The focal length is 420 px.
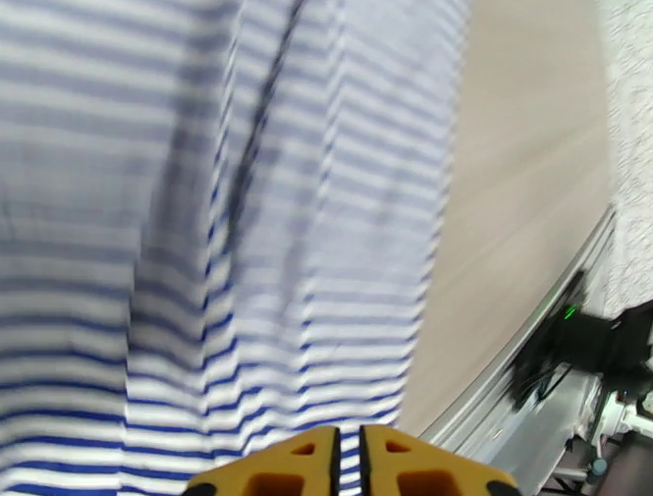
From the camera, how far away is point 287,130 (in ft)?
0.443

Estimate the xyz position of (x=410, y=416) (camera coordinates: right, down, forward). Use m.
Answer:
(0.049, 0.099, 0.225)

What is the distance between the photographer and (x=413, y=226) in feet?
0.626

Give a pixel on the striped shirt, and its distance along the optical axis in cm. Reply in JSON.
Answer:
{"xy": [175, 200], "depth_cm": 11.4}

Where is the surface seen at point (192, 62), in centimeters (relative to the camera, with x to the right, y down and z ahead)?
(-4.0, -5.5, 10.8)

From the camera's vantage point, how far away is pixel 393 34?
0.160 metres

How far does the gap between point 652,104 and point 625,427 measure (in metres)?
1.148

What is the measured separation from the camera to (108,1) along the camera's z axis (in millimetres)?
85

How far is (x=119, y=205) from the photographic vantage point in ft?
0.336

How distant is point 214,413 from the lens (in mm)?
134

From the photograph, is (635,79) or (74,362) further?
(635,79)

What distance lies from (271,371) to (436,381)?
0.128 meters

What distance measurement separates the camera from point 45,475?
0.300 ft

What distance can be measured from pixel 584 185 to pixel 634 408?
3.760ft

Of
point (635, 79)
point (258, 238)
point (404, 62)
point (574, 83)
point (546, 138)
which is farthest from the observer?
point (635, 79)

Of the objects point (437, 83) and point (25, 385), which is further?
point (437, 83)

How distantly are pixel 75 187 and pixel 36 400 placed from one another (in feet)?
0.208

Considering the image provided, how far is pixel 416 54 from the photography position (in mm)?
172
